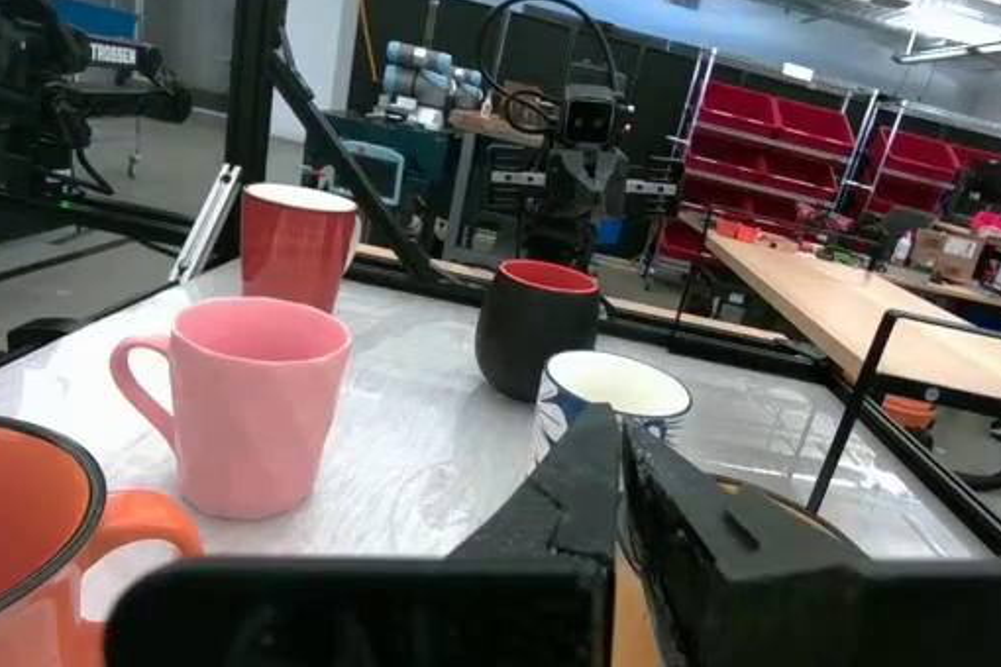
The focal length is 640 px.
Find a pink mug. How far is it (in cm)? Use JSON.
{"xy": [262, 373], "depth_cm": 30.1}
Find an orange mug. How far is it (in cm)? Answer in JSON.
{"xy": [22, 516], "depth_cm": 21.0}
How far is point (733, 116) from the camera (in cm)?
437.2
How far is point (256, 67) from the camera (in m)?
0.672
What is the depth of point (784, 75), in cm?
454.1
